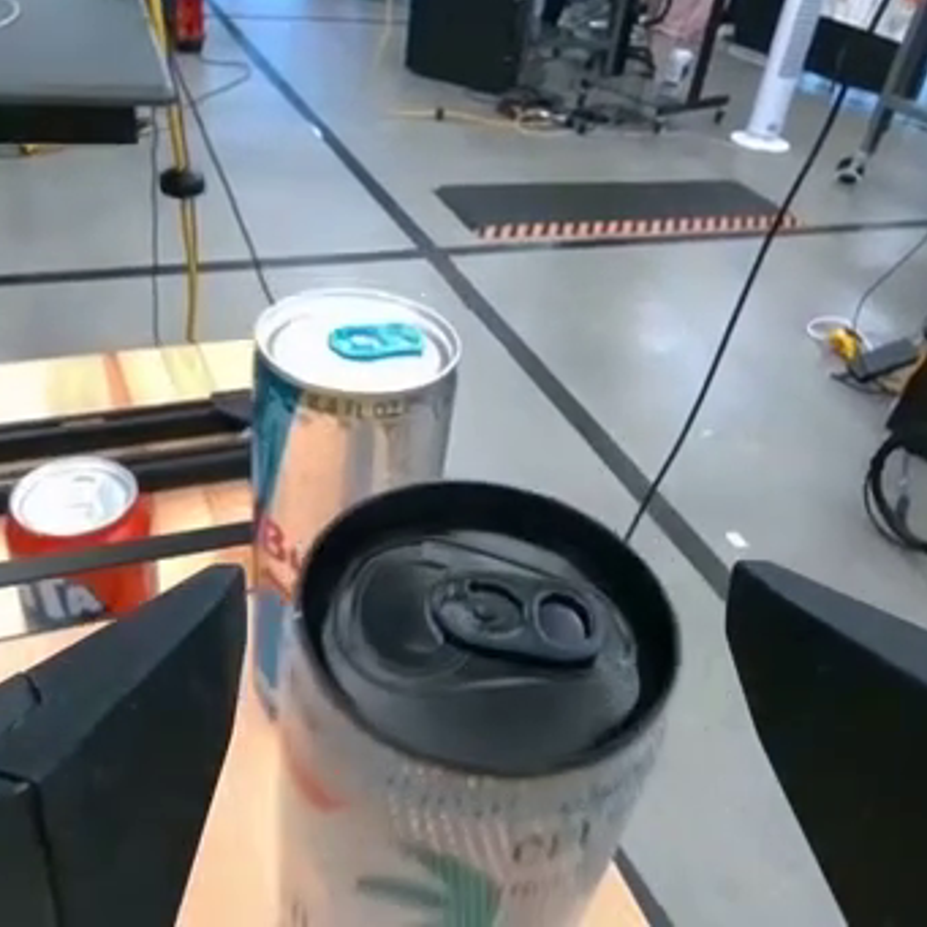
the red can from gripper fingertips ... 32.8 cm
